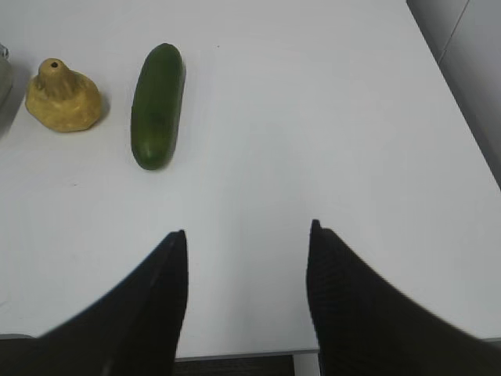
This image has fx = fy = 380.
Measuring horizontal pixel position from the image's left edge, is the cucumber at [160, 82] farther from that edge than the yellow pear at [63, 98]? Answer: Yes
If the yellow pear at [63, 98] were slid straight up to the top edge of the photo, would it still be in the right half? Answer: No
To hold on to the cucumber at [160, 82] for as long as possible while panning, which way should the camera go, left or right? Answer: Left
